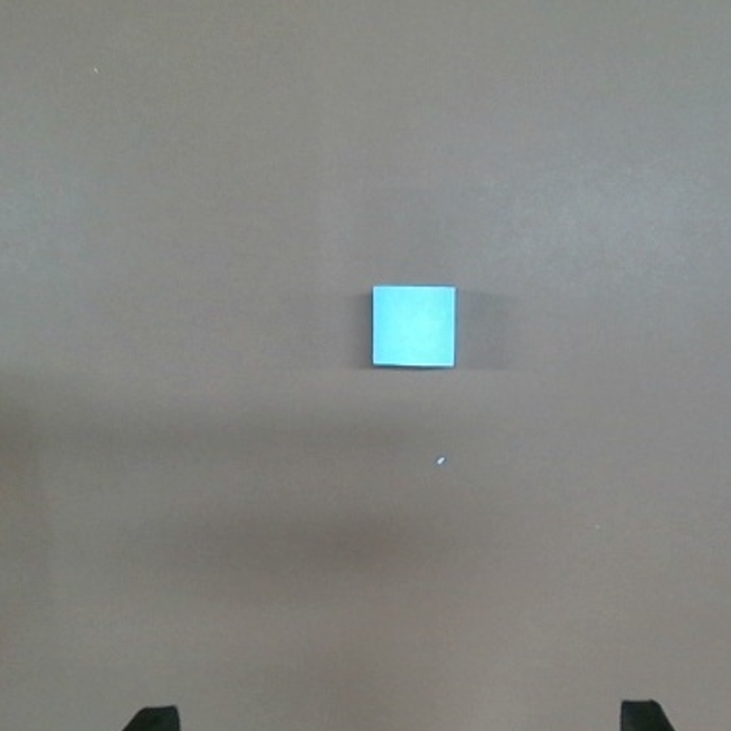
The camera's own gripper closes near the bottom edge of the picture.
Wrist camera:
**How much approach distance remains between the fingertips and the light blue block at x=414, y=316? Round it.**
around 0.40 metres

